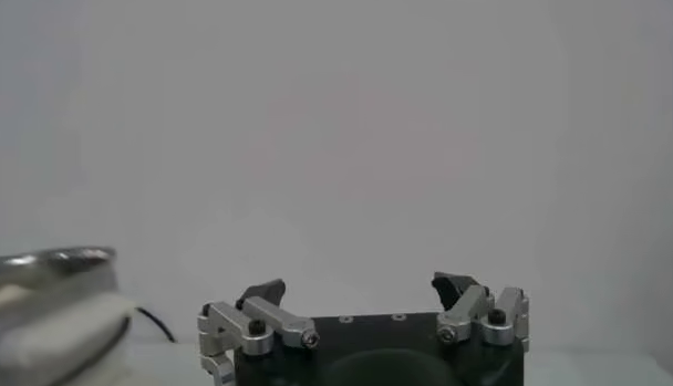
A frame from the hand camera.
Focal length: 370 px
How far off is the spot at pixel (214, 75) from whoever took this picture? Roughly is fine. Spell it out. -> Fifty-four centimetres
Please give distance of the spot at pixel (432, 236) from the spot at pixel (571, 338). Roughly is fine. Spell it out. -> Twenty-three centimetres
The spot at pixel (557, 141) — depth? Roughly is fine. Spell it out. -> Forty-four centimetres
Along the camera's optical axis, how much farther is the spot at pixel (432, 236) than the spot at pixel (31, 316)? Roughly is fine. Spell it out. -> Twenty-four centimetres
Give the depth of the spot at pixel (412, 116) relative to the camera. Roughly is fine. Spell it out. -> Forty-eight centimetres
